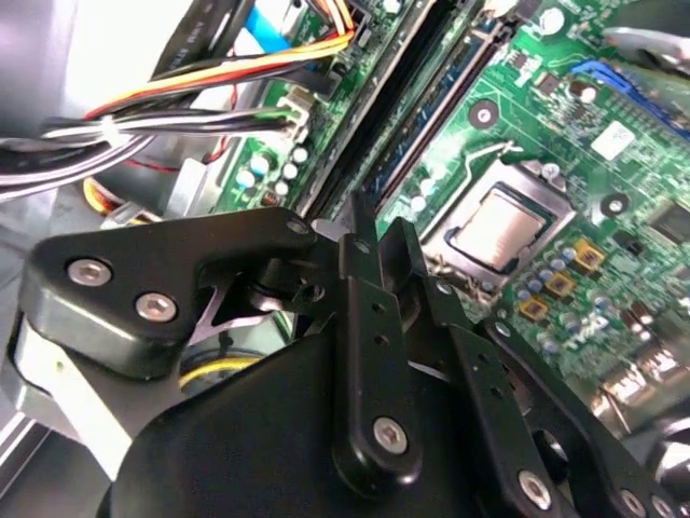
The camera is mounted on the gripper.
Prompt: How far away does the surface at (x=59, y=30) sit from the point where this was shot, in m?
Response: 0.185

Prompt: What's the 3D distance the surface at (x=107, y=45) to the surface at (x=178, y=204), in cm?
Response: 7.5

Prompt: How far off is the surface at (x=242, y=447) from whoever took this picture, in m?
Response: 0.061

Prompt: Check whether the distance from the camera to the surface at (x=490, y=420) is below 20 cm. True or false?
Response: True.

